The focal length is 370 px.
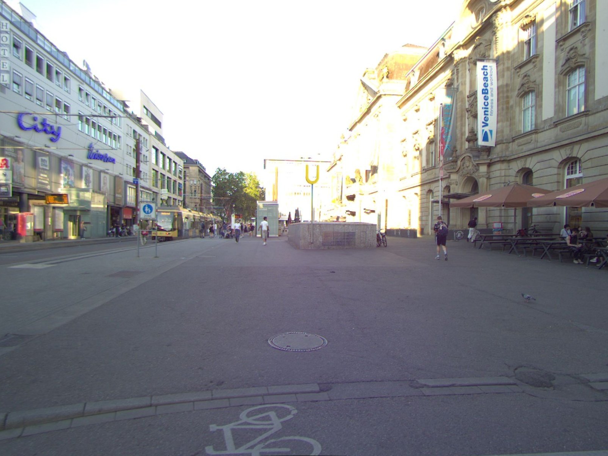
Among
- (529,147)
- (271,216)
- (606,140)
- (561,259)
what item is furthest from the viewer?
(271,216)

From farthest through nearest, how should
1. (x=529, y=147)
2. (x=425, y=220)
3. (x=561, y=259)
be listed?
1. (x=425, y=220)
2. (x=529, y=147)
3. (x=561, y=259)

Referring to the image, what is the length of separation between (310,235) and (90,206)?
24.7m

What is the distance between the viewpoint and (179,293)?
299 inches

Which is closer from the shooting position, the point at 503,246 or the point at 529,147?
the point at 503,246

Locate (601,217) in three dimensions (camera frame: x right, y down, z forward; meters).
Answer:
(15.34, -0.54, 19.20)

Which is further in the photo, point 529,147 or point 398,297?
point 529,147

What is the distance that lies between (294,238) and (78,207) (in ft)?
75.3

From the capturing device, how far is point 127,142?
203 ft

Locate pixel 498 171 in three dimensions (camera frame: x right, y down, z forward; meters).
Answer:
(14.05, -3.88, 26.96)

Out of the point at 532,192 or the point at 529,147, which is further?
the point at 529,147

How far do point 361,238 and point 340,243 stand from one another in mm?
1237

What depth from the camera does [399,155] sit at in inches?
1888

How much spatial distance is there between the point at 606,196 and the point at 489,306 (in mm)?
8963

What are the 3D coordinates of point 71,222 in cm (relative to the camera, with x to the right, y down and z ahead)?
(-2153, -44, 3474)

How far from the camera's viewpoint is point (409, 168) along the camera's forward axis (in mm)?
45029

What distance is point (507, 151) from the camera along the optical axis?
26.6 metres

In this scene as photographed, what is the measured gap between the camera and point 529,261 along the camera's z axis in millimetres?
14189

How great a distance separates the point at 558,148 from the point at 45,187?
44510 millimetres

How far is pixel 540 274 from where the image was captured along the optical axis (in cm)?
1127

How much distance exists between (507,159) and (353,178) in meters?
38.1

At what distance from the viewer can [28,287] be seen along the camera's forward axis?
25.7 ft

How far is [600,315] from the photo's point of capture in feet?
20.7
